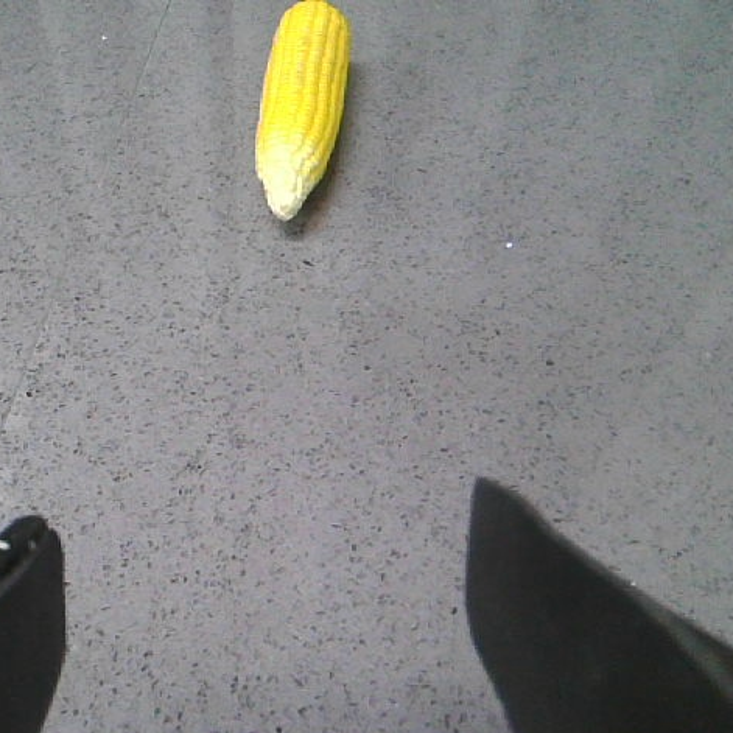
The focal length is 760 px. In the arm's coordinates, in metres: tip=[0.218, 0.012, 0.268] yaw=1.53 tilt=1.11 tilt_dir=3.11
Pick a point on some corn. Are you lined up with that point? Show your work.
Corn: at (302, 101)
Where the gripper would land if lowered vertically: below the image
Gap right in the image ≈ 0.021 m
Gap up in the image ≈ 0.326 m
Image right, in the arm's axes = (cos(yaw), sin(yaw)) = (cos(1.53), sin(1.53)) = (0.041, 0.999)
Image up, in the arm's axes = (-sin(yaw), cos(yaw)) = (-0.999, 0.041)
Move = gap right × image right + gap up × image up = 0.021 × (0.041, 0.999) + 0.326 × (-0.999, 0.041) = (-0.325, 0.034) m
New position = tip + move = (0.218, 0.012) + (-0.325, 0.034) = (-0.107, 0.046) m
Length of the move = √((-0.325)² + 0.034²) = 0.327 m
Lined up (within 0.02 m)? 0.327 ≥ 0.02, so no
